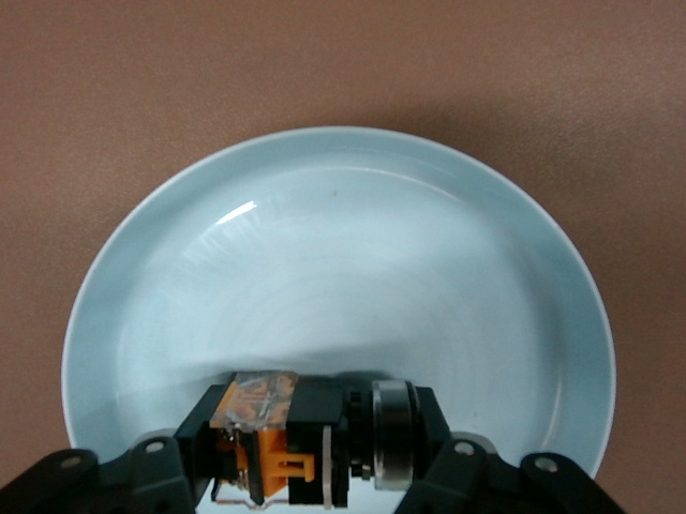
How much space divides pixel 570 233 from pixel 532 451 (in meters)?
0.082

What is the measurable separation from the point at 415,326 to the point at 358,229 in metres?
0.040

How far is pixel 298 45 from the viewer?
0.134 m

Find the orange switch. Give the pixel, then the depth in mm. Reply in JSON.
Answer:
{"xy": [281, 455], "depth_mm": 120}

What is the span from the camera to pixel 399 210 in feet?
0.452

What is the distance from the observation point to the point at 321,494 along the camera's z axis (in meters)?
0.122

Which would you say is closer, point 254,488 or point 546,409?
point 254,488

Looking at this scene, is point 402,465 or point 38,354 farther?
point 38,354

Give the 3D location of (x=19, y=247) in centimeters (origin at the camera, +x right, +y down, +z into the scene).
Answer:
(-11.6, -0.5, 14.6)

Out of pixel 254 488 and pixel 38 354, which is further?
pixel 38 354

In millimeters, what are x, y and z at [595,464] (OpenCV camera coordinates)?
(86, 70, 141)

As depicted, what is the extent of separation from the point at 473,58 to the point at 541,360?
107mm

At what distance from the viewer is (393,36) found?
13.4 cm

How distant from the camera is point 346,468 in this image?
0.400 feet

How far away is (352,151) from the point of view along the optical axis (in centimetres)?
12.8

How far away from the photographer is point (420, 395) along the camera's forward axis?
14.7 centimetres

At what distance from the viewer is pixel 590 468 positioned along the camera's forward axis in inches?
5.60

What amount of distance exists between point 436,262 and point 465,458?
62mm
